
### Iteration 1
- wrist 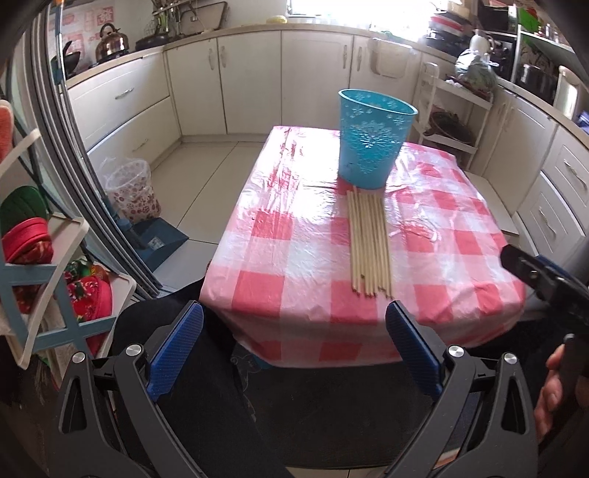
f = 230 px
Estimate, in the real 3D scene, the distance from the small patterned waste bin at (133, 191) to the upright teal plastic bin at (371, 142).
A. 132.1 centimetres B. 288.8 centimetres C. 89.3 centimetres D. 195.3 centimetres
C
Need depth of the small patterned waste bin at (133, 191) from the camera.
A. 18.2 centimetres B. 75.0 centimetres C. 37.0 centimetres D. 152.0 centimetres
B
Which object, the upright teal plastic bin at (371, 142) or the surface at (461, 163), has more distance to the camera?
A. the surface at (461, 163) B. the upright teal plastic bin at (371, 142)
A
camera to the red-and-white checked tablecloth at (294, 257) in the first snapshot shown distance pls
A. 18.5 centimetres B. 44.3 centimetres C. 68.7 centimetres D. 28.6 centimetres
D

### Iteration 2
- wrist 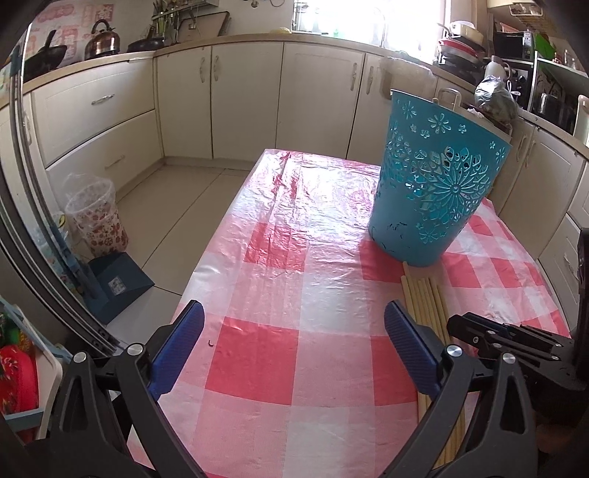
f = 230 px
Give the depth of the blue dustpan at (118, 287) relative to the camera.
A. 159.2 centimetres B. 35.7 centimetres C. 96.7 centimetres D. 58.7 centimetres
D
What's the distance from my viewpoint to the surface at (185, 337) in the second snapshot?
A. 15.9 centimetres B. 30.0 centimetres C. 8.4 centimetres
C
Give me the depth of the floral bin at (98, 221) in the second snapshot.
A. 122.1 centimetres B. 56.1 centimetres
B

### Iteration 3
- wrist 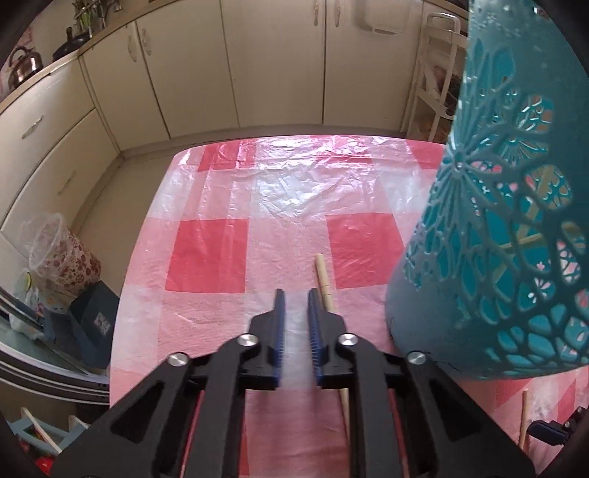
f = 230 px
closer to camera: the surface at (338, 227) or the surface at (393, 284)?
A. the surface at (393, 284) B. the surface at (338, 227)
A
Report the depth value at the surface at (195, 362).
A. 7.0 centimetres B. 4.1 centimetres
A
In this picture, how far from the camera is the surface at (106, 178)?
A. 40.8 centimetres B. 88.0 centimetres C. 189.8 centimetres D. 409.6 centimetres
B

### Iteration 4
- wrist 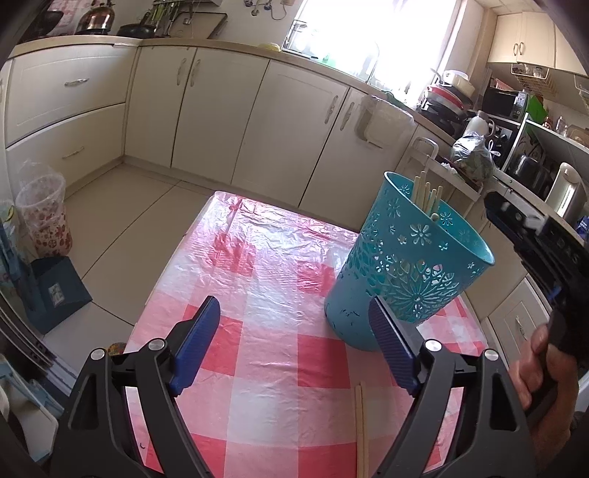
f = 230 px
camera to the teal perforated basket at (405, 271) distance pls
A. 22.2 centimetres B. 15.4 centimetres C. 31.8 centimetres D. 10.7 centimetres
B
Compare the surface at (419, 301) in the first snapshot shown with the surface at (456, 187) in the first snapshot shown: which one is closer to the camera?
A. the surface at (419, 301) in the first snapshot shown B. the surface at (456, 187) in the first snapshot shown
A

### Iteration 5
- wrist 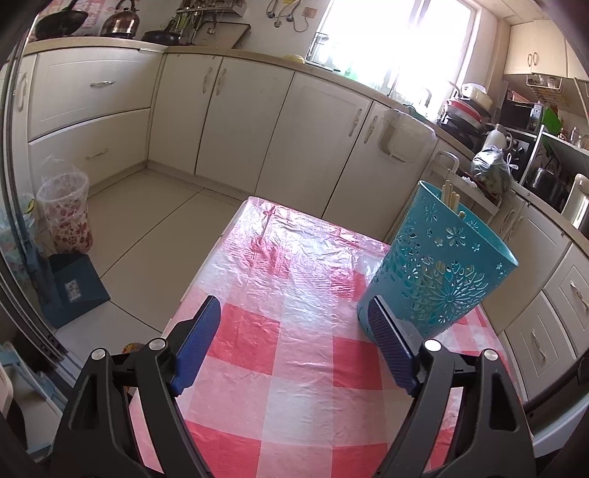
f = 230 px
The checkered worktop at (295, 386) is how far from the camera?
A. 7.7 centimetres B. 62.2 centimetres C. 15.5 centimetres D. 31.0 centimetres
C
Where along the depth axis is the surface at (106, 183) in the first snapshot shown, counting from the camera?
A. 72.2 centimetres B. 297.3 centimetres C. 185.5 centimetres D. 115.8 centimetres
A
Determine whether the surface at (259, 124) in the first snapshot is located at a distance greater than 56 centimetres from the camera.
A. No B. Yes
B
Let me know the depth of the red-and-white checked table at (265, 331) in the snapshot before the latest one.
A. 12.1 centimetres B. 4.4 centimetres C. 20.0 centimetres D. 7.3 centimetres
C
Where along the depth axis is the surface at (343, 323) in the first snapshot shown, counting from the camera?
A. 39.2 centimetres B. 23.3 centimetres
B
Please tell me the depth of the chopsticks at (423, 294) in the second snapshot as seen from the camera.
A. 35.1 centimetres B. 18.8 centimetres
B
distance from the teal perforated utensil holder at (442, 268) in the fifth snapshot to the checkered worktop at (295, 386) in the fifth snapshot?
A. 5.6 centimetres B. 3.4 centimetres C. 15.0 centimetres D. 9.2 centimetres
C
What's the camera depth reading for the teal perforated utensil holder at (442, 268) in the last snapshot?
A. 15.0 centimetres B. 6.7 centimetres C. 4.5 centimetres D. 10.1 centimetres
A
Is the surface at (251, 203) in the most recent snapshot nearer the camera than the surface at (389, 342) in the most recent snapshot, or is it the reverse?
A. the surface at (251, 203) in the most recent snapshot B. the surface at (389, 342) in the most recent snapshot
B
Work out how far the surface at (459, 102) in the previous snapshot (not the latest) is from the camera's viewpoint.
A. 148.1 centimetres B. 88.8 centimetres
B
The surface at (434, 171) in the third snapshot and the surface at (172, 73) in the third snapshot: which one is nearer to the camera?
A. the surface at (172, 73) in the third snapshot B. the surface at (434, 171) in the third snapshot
B
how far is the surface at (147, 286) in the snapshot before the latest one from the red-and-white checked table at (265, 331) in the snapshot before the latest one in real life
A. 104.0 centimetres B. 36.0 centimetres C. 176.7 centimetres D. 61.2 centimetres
D
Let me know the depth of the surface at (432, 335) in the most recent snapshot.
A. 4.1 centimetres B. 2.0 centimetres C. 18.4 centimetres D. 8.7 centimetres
C
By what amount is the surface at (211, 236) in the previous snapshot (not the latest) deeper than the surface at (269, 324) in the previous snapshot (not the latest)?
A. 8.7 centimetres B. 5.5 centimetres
B
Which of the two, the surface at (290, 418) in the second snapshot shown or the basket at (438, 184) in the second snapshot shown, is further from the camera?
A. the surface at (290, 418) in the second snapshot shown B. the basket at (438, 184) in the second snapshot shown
B
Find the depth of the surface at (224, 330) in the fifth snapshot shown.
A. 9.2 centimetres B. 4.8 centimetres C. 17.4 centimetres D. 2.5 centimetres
C
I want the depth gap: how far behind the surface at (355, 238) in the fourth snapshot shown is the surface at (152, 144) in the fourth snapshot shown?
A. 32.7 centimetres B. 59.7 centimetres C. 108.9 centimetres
B
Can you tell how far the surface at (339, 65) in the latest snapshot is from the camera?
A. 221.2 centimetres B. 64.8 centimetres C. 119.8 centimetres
C
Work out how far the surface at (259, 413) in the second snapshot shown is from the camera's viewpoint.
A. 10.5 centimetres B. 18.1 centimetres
A
